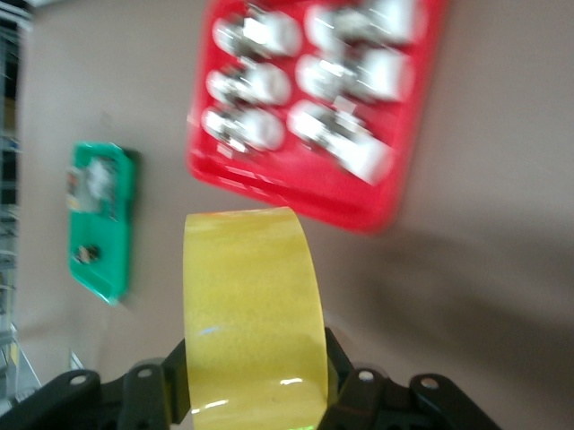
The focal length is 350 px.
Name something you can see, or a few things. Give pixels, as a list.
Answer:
- yellow band [253, 309]

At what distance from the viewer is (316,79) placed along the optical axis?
0.346 m

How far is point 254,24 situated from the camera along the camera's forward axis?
1.310 ft

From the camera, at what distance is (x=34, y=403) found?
100mm

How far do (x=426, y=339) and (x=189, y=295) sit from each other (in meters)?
0.270

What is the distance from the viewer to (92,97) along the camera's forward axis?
0.793m

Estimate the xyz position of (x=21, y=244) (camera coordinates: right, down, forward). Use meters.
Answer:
(-0.956, 0.099, 1.225)

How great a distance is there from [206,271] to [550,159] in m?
0.271

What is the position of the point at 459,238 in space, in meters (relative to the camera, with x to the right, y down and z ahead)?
(0.151, 0.020, 0.307)

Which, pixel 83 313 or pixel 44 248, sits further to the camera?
pixel 44 248

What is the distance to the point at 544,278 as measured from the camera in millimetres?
269

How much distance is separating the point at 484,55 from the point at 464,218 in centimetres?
13.8

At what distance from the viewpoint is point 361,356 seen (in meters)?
0.374

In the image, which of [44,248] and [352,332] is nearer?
[352,332]

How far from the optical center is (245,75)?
415 millimetres

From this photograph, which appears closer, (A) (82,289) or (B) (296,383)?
(B) (296,383)

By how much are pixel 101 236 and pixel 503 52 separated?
0.806 m

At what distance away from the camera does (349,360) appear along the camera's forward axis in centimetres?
12.4
